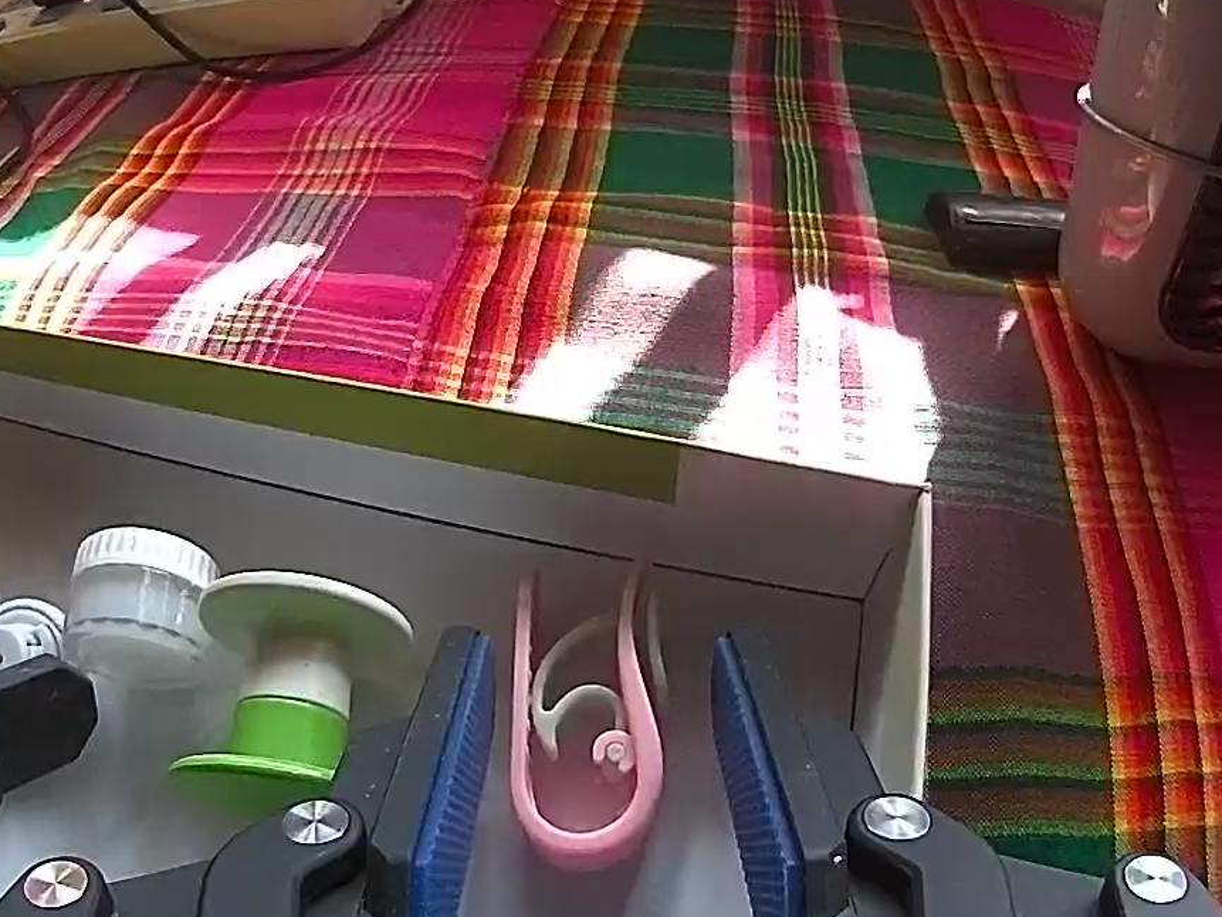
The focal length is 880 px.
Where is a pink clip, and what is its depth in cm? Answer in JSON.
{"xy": [596, 819], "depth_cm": 11.5}
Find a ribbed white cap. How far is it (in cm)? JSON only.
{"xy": [155, 550], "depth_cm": 12.7}
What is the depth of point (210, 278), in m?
0.206
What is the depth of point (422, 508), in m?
0.156
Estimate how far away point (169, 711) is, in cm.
13.5
